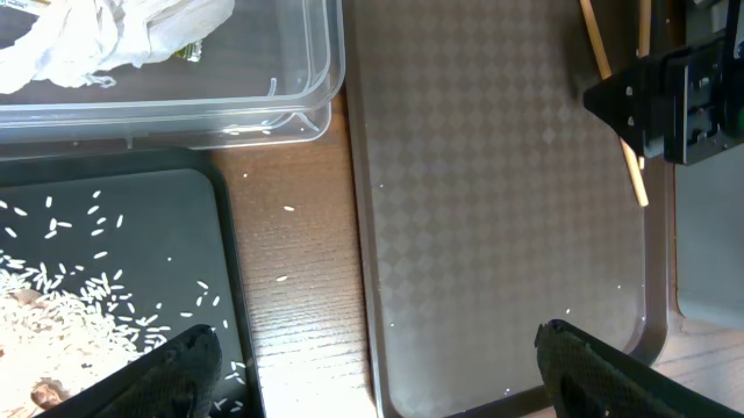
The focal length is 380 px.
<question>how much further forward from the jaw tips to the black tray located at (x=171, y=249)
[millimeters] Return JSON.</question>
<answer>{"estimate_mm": 124}</answer>
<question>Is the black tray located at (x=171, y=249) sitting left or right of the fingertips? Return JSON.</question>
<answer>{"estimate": "left"}</answer>
